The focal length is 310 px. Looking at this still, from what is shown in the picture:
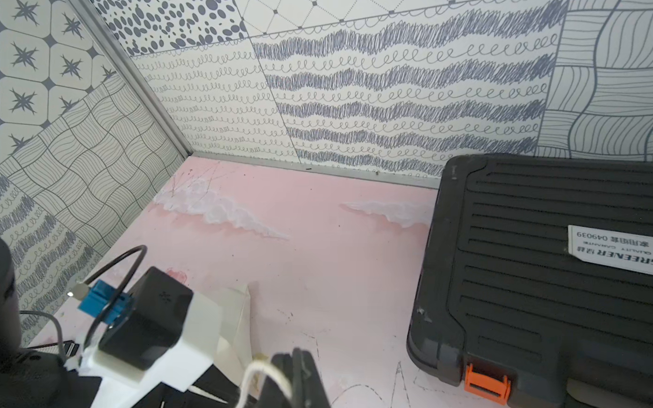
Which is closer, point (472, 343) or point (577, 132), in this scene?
point (472, 343)

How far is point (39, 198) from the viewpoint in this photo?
587 mm

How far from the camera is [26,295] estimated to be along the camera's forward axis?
592 millimetres

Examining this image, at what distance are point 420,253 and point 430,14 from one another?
11.63 inches

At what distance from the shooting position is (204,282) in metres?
0.553

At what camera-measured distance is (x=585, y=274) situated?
1.119 feet

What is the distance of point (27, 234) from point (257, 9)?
623 mm

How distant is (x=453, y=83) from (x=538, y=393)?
33.2 cm

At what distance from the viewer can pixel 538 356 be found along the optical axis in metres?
0.308

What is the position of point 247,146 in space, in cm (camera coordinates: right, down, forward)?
(-19.5, -13.4, 74.4)

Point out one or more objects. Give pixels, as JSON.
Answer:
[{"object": "cord", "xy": [255, 368]}]

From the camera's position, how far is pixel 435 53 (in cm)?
41.7

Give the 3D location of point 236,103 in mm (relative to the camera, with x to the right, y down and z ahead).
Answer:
(-196, -202, 648)

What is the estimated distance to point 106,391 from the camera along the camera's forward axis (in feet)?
0.548

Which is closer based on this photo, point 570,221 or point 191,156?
point 570,221

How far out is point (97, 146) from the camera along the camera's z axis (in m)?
0.674

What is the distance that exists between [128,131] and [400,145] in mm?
657

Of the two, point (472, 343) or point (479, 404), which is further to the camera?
point (479, 404)
